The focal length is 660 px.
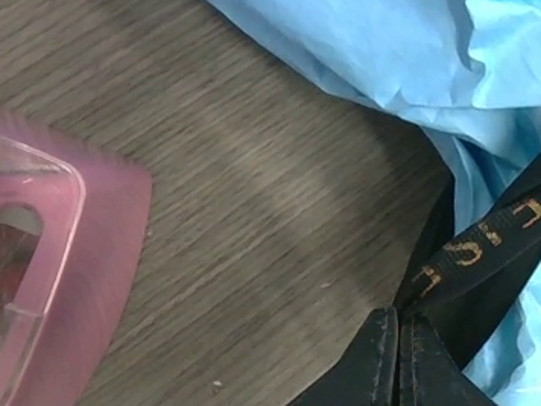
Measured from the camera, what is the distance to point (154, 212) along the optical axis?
0.205m

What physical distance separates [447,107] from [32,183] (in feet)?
0.275

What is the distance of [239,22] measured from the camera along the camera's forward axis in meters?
0.173

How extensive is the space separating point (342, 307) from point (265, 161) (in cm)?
5.2

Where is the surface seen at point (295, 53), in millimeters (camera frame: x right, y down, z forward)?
(7, -36, 166)

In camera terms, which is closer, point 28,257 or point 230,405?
point 28,257

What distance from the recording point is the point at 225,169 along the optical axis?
0.207 m

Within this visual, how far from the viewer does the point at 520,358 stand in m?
0.147

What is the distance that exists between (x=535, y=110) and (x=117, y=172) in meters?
0.104

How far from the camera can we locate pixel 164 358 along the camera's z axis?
20.5cm

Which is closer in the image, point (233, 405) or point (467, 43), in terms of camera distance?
point (467, 43)

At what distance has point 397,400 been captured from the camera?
0.093 metres

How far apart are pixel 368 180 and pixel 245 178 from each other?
0.039m

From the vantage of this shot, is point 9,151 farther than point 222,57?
No

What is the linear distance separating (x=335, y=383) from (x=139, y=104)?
0.129 m

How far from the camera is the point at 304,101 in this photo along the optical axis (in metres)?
0.210

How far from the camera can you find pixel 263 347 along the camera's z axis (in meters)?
0.208

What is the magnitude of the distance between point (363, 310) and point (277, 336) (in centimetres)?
2.9

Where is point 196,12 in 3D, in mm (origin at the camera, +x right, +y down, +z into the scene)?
(-20, -56, 206)

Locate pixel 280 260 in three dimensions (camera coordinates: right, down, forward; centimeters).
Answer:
(0.4, 1.8, 20.8)

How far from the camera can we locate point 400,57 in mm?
138
